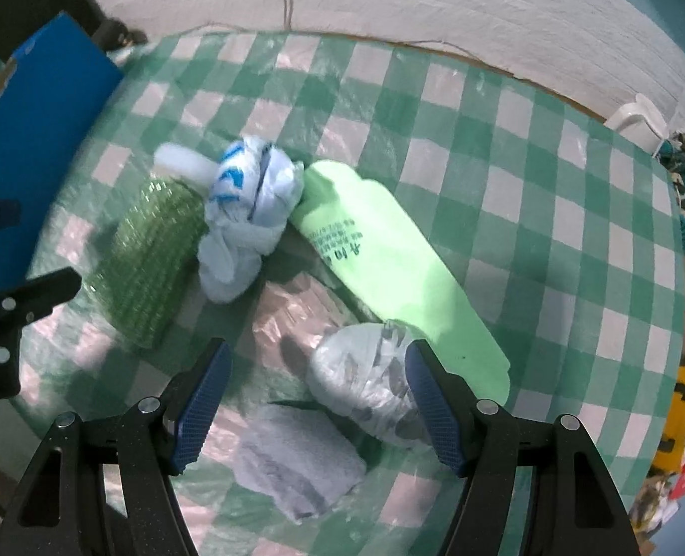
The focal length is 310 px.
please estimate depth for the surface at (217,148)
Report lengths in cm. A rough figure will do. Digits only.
20
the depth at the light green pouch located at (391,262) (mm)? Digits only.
181
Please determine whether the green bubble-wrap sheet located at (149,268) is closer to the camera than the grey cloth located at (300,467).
no
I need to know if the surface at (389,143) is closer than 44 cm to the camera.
yes
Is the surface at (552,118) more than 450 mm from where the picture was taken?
no
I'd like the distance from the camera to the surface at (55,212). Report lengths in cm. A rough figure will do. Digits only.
18
